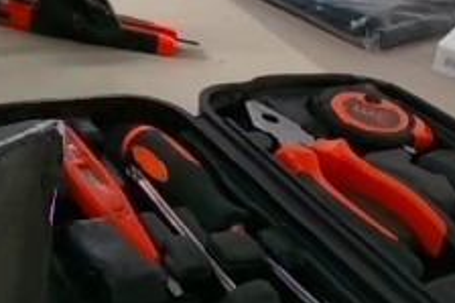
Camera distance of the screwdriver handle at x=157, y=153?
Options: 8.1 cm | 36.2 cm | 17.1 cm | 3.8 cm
36.2 cm
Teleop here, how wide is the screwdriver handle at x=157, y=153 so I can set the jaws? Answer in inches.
0.9 in
